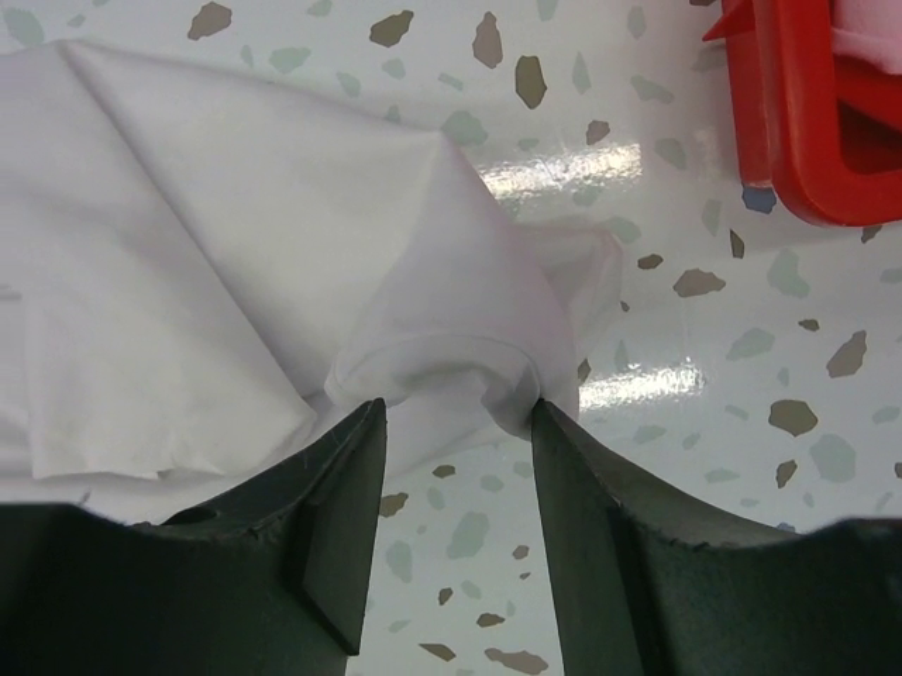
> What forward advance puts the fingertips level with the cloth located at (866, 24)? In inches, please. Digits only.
4.7
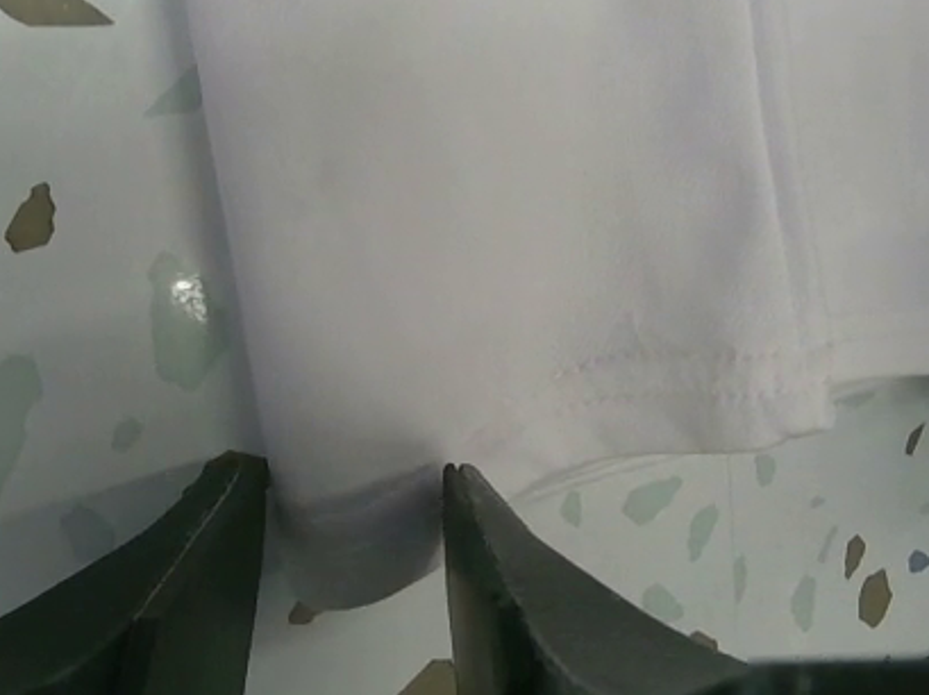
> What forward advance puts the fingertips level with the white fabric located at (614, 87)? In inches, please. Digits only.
2.4
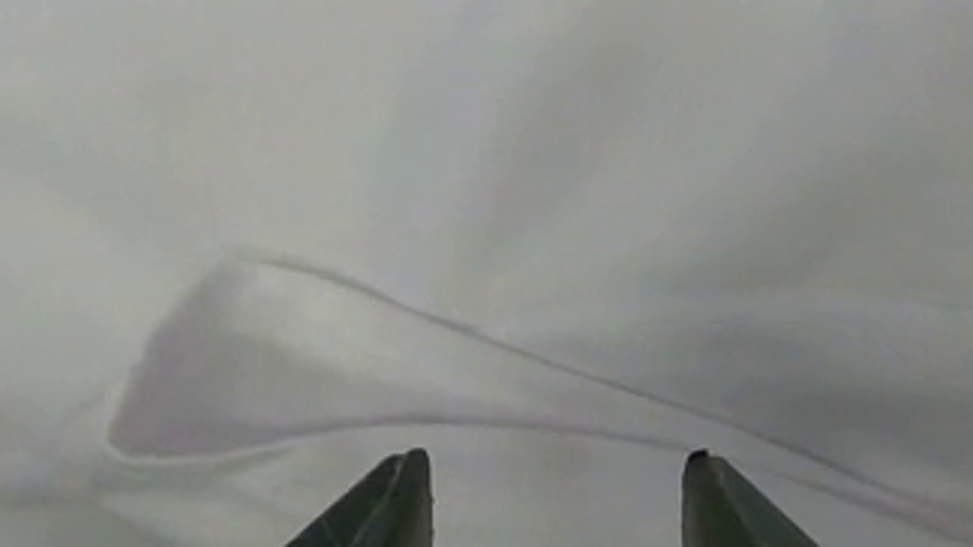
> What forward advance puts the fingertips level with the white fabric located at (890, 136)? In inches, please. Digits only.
2.0
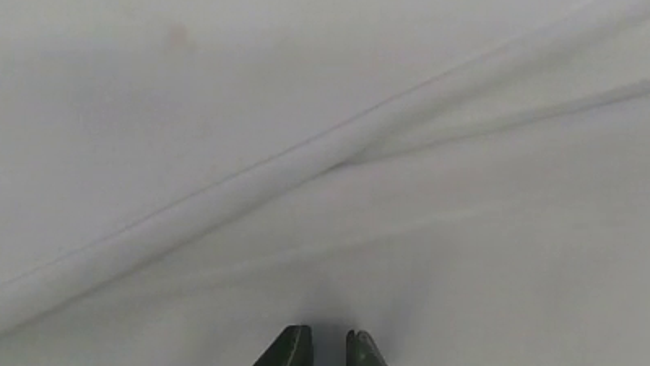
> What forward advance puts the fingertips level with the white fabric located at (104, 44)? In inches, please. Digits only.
1.6
